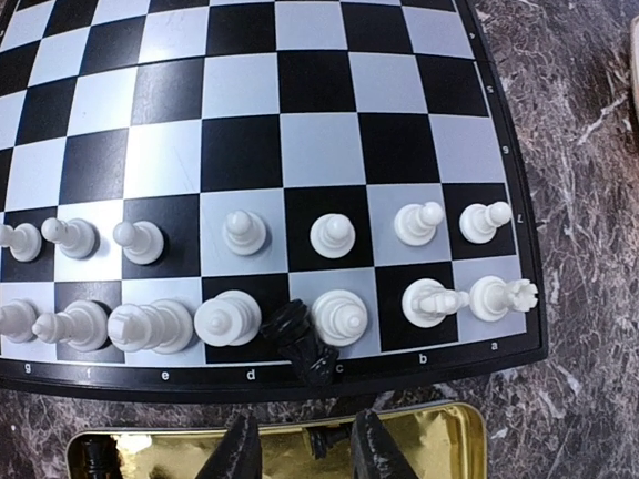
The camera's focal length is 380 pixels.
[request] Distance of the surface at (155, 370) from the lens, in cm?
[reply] 12.4
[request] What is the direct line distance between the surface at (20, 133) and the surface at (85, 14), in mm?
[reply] 72
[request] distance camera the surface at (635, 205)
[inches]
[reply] 7.0
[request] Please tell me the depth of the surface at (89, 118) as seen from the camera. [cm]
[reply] 13.8
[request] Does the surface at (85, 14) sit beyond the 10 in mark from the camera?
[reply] No
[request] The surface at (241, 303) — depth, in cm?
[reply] 12.1
